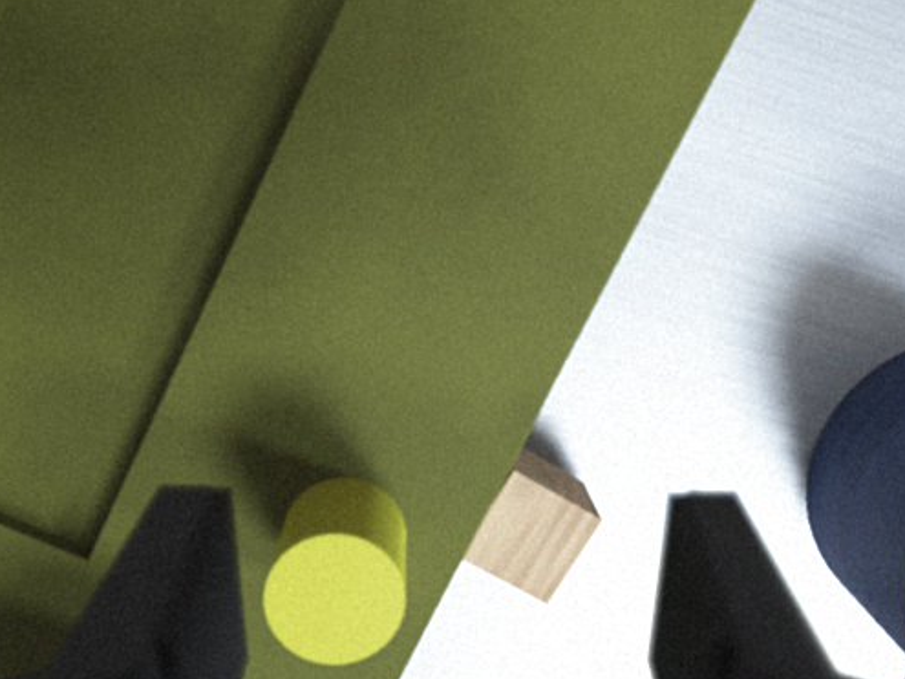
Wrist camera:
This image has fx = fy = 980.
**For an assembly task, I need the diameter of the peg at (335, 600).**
Around 2.0 centimetres

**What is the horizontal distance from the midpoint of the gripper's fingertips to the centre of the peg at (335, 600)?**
Around 2.5 centimetres

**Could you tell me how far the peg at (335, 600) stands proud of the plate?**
Around 2.2 centimetres

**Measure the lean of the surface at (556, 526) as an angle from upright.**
Around 90 deg

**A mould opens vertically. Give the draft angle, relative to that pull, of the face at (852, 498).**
Around 0 deg

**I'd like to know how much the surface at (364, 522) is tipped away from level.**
Around 90 deg

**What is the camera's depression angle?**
Around 77 deg

